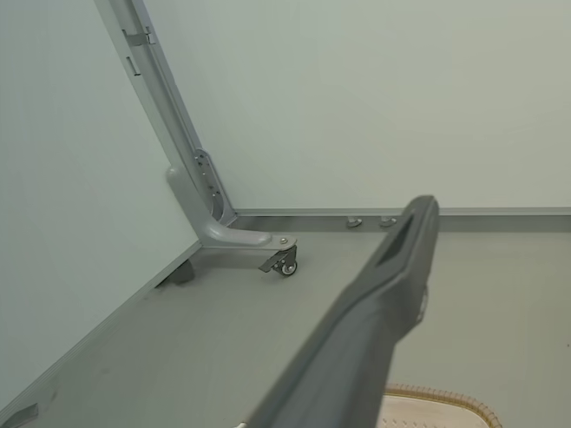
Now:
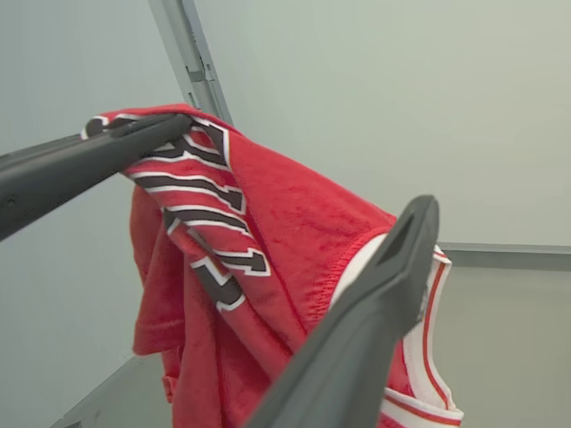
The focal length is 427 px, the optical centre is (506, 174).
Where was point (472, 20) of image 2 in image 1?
out of view
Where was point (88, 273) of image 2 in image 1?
[30, 251]
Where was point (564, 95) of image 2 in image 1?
[526, 54]
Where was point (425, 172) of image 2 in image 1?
[387, 137]
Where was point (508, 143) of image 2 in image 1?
[471, 105]
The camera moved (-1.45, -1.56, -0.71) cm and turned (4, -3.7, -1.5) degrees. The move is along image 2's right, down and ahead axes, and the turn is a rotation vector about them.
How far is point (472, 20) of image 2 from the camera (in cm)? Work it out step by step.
In image 1: out of view, so can't triangulate
Depth ≈ 75.0 cm
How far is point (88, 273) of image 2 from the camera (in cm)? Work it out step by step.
In image 1: (30, 251)
Lens distortion: too large to triangulate
Depth ≈ 62.1 cm
